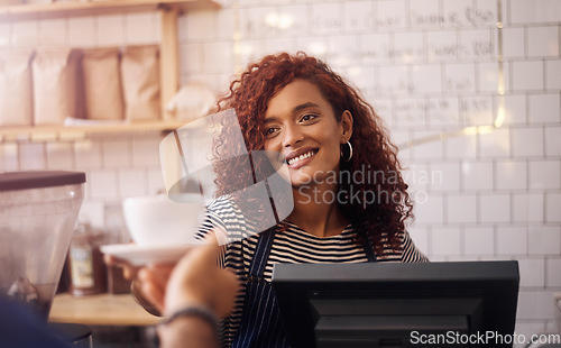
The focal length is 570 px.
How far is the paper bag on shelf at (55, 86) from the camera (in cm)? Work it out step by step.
Endpoints: (55, 48), (55, 124)
Actual size ~ 29.8 cm
Apparent size = 124 - 48 = 76 px
Depth = focal length * actual size / apparent size = 570 * 29.8 / 76 = 223.5 cm
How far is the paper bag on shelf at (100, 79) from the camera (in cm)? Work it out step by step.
Endpoints: (99, 48), (106, 120)
Actual size ~ 28.5 cm
Apparent size = sqrt((106 - 99)**2 + (120 - 48)**2) = 72 px
Depth = focal length * actual size / apparent size = 570 * 28.5 / 72 = 225.6 cm
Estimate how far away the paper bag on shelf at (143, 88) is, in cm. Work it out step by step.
Endpoints: (139, 45), (142, 121)
Actual size ~ 30.0 cm
Apparent size = sqrt((142 - 139)**2 + (121 - 45)**2) = 76 px
Depth = focal length * actual size / apparent size = 570 * 30.0 / 76 = 225.0 cm
